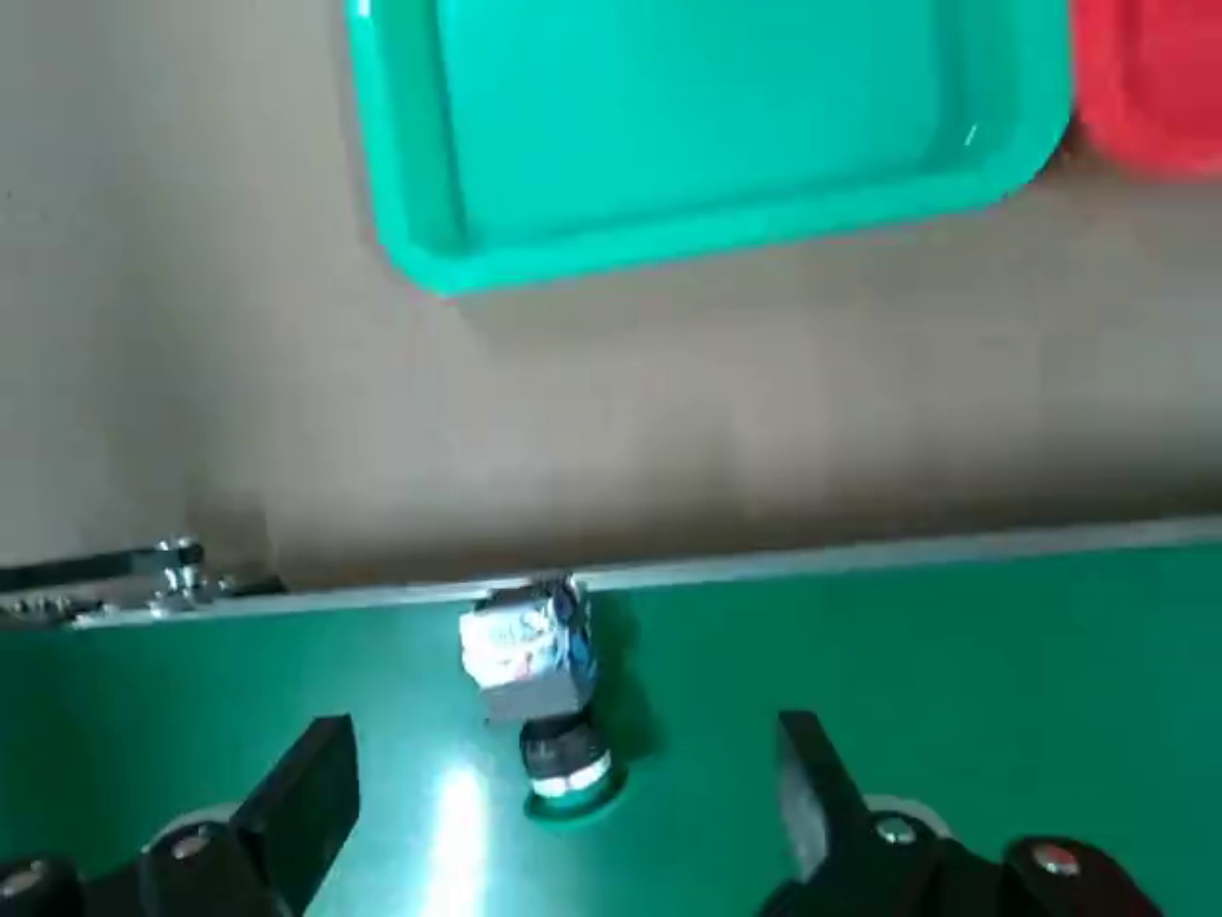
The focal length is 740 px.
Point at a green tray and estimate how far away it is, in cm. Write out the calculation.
Pixel: (705, 117)
Edges: (363, 147), (1056, 147)
Apparent size = 1056 − 363 = 693 px
True size ≈ 26.6 cm
Depth = focal length × true size / apparent size = 740 × 26.6 / 693 = 28.4 cm
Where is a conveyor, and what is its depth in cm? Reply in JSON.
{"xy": [860, 650], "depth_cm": 24.4}
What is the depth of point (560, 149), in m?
0.319
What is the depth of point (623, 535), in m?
0.329
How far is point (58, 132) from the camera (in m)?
0.377
